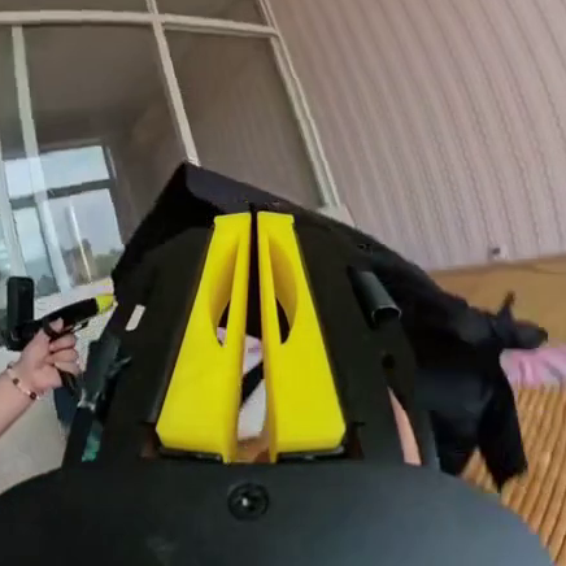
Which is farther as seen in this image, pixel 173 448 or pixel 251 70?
pixel 251 70

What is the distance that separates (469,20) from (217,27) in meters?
1.555

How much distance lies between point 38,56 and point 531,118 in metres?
2.512

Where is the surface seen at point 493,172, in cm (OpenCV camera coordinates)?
(111.2, -52.8, 167.2)

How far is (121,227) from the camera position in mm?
1781

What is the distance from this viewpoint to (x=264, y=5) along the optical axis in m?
2.188

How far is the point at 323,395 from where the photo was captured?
70 millimetres

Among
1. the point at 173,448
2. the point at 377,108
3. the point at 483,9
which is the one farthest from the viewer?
the point at 377,108

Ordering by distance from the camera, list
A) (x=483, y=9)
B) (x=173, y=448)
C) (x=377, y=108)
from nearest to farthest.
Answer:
(x=173, y=448), (x=483, y=9), (x=377, y=108)

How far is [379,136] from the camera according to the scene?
208.8cm

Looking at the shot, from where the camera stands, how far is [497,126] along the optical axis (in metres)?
1.553

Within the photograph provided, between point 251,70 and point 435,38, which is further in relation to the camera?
point 251,70

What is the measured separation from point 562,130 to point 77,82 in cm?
244.3

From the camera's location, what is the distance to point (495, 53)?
1387 mm

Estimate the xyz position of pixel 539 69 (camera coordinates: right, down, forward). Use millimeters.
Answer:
(1229, -910, 1266)

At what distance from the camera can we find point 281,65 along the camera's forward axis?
2.289 meters

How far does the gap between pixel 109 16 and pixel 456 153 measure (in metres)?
2.109

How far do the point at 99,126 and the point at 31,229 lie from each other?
0.648 metres

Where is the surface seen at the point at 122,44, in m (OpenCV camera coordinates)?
(-0.905, -1.328, 1.637)

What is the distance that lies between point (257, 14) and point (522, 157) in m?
2.066

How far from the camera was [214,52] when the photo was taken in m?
2.024

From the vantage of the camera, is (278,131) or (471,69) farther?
(278,131)

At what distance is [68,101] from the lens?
150.4 cm
